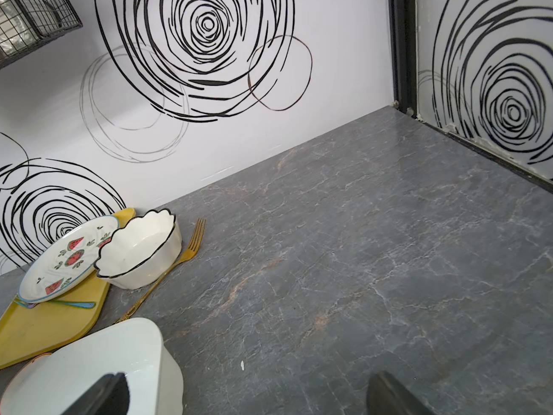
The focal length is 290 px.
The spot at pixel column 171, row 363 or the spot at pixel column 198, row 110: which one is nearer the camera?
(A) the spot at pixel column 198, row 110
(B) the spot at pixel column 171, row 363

B

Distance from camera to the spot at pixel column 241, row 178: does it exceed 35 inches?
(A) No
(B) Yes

A

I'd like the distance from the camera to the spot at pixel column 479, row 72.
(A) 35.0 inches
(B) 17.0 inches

B

